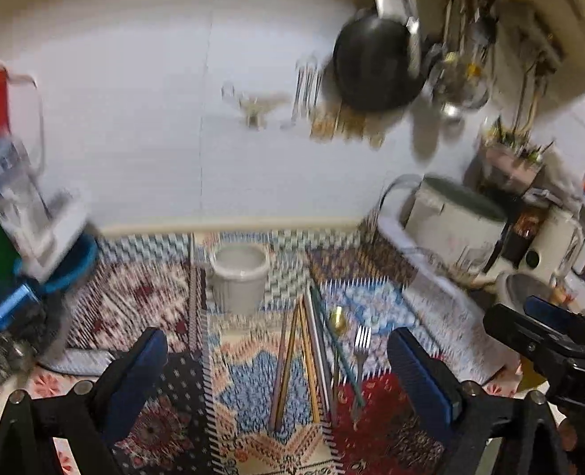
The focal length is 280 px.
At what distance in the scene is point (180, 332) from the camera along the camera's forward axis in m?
0.370

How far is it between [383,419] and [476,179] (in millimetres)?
816

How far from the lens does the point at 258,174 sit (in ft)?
1.795

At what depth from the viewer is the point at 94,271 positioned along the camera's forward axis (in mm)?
430

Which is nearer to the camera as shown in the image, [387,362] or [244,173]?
[387,362]

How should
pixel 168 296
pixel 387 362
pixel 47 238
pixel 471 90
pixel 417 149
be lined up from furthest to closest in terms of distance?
pixel 417 149
pixel 471 90
pixel 168 296
pixel 387 362
pixel 47 238

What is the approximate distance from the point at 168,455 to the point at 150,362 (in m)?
0.249

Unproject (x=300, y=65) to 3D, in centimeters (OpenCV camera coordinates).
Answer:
(2.0, -32.5, 44.4)

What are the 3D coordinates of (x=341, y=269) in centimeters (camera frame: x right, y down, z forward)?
(10.5, 6.8, 57.3)

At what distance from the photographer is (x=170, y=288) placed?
44.1cm

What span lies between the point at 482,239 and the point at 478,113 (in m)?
0.417

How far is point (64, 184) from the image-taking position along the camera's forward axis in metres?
0.402

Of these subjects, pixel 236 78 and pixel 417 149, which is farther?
pixel 417 149

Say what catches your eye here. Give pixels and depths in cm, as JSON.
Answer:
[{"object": "rice cooker", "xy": [455, 230], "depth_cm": 51.9}, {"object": "blue bowl", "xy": [67, 265], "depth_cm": 36.8}, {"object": "gold spoon", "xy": [338, 321], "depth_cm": 44.4}, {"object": "black pan", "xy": [375, 65], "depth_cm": 41.0}, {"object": "patterned mat", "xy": [277, 470], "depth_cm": 22.5}, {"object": "fork", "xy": [362, 346], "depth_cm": 40.8}]

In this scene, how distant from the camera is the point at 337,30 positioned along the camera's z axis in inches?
16.38

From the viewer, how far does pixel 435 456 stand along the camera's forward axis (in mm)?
243

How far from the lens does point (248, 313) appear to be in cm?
42.8

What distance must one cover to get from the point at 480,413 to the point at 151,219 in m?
0.589
